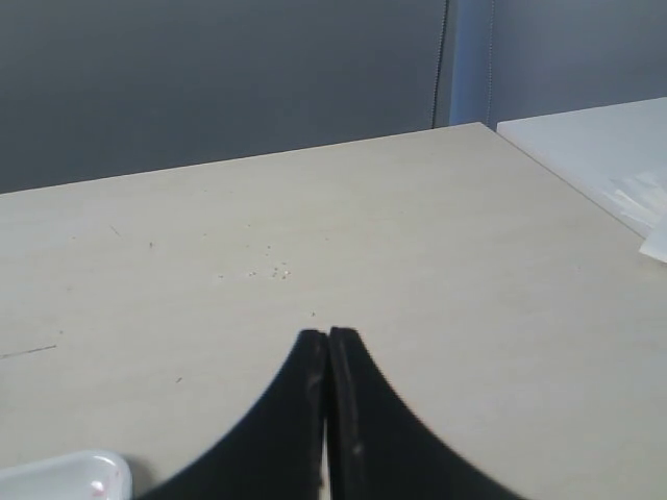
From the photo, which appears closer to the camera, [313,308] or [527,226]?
[313,308]

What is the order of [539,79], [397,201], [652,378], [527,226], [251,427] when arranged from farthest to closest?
[539,79], [397,201], [527,226], [652,378], [251,427]

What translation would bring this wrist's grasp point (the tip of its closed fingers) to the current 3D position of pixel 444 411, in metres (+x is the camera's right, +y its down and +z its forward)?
(0.072, 0.086, 0.210)

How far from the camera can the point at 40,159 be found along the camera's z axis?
2.789ft

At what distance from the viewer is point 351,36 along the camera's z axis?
0.904 metres

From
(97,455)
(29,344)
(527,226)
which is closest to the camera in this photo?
(97,455)

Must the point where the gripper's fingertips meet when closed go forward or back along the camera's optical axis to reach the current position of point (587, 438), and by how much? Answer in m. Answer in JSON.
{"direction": "forward", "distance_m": 0.189}

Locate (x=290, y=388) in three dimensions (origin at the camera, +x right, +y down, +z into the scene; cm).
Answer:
(-0.7, 2.7, 8.8)

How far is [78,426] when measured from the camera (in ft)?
1.104

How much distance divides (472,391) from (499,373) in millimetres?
26

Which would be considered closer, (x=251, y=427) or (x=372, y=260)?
(x=251, y=427)

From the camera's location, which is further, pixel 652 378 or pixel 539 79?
pixel 539 79

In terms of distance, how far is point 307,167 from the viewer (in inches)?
25.26

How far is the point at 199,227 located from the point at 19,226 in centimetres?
20.3

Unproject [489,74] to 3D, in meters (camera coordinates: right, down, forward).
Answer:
(0.307, -0.300, 1.009)

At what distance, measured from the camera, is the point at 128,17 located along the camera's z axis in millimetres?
783

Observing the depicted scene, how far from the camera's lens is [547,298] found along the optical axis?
414mm

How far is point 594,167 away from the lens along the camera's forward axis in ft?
1.930

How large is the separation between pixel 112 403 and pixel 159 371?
3.7 centimetres

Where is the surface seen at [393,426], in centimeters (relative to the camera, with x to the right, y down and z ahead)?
(0.9, 3.0, 7.7)

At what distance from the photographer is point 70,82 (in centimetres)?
80.6

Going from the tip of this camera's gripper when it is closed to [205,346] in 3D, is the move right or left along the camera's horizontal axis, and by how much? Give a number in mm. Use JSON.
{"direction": "left", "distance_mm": 95}

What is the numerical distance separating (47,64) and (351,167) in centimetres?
51.0

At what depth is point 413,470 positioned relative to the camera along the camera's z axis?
65mm

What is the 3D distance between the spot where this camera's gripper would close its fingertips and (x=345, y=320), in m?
0.289

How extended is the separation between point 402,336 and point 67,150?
70.9 cm
